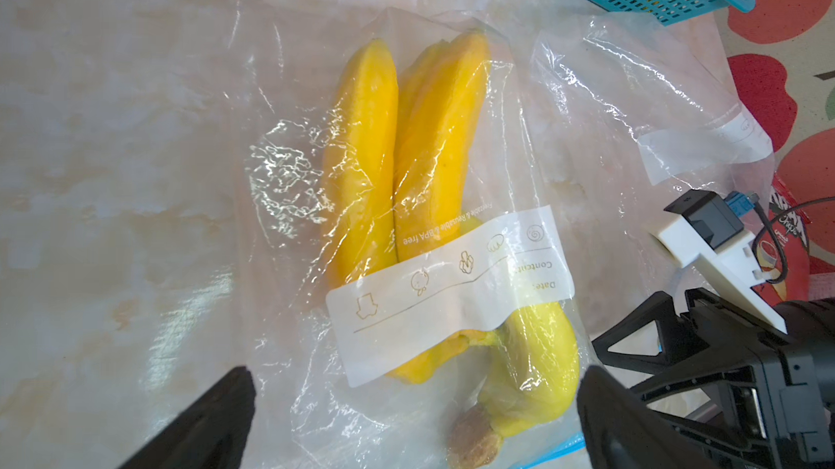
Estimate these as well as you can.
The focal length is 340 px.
Relative to the TCP, is the white label seen at (444, 291) off to the right? Return a boolean. Answer: True
how much further forward from the fingertips to the white label seen at (444, 291) Answer: 66 millimeters
